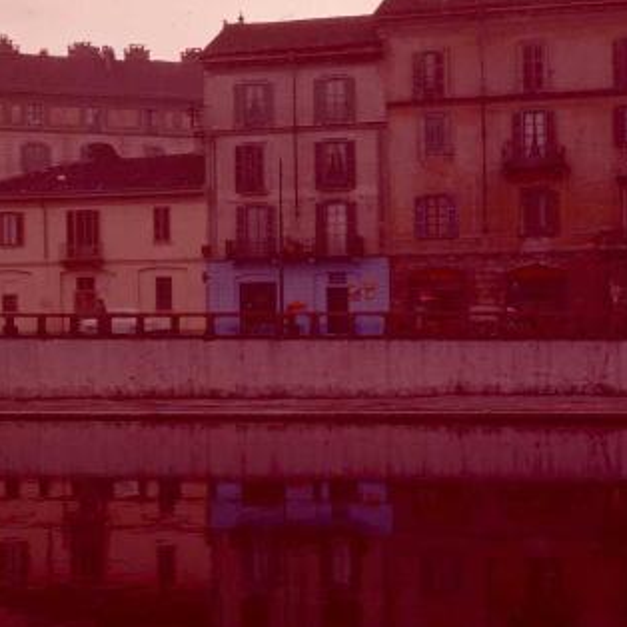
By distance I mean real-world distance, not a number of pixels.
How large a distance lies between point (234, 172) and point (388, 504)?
36578 mm

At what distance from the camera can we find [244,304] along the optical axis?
6021cm

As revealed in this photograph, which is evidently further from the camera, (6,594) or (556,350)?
(556,350)

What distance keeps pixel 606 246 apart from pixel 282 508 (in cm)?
3232

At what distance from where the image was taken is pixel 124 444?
33.4m

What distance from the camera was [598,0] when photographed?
178 feet

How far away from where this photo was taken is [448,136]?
2236 inches

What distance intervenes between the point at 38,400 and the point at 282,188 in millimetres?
19763

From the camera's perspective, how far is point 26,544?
21135 mm

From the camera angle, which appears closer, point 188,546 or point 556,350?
point 188,546

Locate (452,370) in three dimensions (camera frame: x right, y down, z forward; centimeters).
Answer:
(360, 148, 4018)

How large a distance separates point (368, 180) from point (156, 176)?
34.3 feet

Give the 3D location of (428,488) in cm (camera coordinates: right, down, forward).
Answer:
(196, 299, 2641)

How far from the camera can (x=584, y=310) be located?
5444cm

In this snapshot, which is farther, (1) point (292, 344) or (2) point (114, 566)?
(1) point (292, 344)

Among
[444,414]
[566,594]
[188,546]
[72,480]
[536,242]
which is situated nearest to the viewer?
[566,594]

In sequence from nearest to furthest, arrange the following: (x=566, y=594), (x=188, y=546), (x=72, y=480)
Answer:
1. (x=566, y=594)
2. (x=188, y=546)
3. (x=72, y=480)

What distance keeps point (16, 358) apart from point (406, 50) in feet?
71.7

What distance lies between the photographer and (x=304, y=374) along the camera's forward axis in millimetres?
40901

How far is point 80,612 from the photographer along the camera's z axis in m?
17.0

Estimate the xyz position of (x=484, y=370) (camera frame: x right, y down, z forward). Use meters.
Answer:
(4.42, 1.47, 40.08)

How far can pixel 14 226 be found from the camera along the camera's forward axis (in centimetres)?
6480

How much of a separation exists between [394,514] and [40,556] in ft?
19.4
